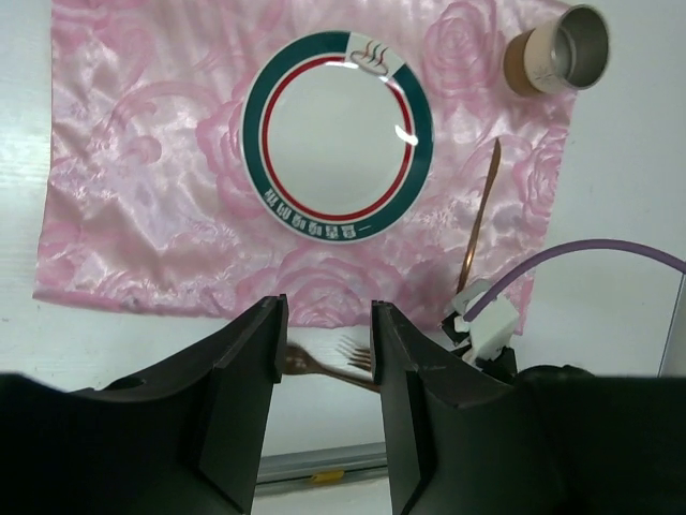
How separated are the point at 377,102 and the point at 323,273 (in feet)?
0.60

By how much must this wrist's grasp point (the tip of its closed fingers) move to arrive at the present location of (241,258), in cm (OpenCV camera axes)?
(-9.1, -2.0, 25.5)

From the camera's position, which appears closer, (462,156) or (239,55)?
(239,55)

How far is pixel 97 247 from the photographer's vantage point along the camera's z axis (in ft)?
1.17

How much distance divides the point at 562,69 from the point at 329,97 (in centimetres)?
25.7

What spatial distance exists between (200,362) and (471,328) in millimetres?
282

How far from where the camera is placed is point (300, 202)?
0.42 meters

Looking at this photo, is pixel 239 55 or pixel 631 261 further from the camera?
pixel 631 261

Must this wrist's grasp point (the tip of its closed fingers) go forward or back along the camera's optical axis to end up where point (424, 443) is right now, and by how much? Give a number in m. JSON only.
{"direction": "back", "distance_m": 0.091}

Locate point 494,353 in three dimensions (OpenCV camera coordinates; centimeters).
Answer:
(13.3, 8.1, 36.9)

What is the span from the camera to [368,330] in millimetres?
482

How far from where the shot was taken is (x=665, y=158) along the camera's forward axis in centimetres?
59.2

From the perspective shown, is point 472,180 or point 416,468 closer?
point 416,468

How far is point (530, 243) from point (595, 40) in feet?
0.75

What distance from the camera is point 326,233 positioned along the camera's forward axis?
0.42 m

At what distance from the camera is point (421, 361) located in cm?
9.0

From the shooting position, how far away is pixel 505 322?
0.34 meters

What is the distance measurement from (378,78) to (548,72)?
0.557 ft

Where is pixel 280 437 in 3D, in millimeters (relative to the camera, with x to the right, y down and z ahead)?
(-70, 197, 470)

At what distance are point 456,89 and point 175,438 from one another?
47.2cm

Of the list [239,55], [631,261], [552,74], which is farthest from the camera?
[631,261]

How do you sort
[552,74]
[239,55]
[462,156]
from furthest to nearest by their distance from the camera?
[462,156], [552,74], [239,55]

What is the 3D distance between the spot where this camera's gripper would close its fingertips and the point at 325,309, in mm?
291

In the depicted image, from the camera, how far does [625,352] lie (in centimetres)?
64.8

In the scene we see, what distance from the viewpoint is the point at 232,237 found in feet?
1.31

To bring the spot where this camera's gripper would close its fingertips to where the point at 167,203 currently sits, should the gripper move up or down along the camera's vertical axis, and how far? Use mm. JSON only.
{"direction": "up", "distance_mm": 69}

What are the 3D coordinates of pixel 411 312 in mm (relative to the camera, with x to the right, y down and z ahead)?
(77, 58, 480)
